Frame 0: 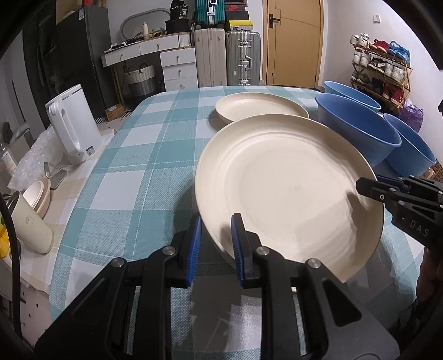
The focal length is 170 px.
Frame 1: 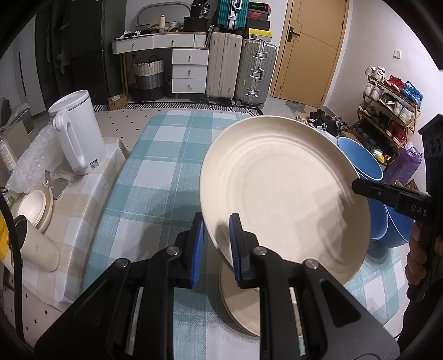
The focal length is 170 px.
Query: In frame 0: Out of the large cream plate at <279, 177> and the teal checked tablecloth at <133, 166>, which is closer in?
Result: large cream plate
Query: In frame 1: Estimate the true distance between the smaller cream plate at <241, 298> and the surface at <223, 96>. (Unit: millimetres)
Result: 2214
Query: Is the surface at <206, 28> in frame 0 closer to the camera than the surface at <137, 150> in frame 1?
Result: no
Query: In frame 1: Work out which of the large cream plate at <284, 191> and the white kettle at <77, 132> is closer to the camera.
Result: large cream plate
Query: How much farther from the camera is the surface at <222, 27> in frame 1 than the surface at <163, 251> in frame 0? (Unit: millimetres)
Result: 1387
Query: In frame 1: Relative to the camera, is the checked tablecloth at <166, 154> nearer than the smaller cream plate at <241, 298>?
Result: no
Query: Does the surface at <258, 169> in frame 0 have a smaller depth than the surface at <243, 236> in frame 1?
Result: no
